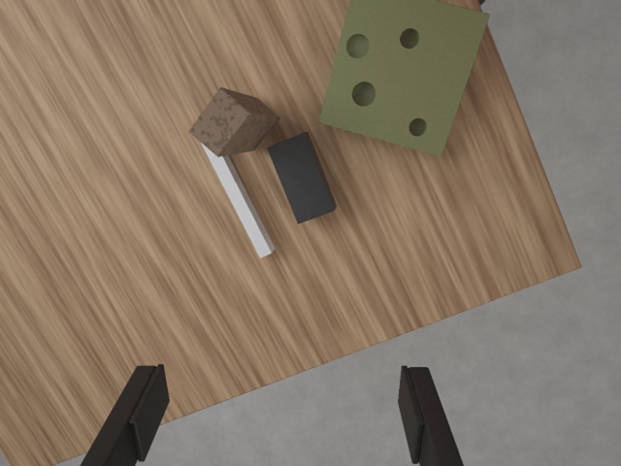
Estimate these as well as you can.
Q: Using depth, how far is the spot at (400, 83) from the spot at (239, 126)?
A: 13.1 cm.
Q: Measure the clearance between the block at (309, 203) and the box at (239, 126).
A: 1.0 cm.
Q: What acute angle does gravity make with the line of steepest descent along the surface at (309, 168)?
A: 90°.
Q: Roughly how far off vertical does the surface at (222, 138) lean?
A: 89°.
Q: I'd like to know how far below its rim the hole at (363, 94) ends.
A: 1.0 cm.
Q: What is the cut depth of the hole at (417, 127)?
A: 1.0 cm.
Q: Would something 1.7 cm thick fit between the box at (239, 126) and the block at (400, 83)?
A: Yep.
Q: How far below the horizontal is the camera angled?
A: 74°.
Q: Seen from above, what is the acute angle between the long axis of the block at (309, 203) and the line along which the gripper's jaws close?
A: 68°.
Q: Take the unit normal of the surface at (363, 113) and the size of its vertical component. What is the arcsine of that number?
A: 90°.
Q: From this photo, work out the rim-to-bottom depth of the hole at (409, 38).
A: 1.0 cm.
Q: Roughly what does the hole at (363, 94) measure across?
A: 1.8 cm.
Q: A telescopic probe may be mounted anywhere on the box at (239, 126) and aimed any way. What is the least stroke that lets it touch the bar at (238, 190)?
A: 1.3 cm.
